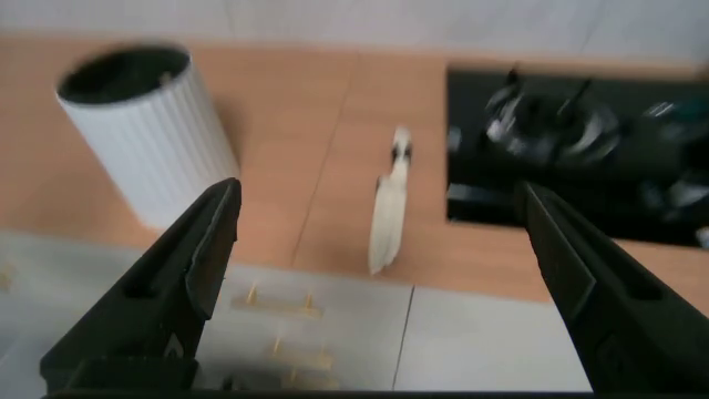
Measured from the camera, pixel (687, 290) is 0.45 m away.
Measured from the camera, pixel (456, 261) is 0.48 m away.
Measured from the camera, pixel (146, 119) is 0.38 m away.
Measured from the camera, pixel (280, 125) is 0.66 m away.
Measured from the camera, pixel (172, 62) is 0.45 m away.
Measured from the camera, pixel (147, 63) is 0.45 m away.
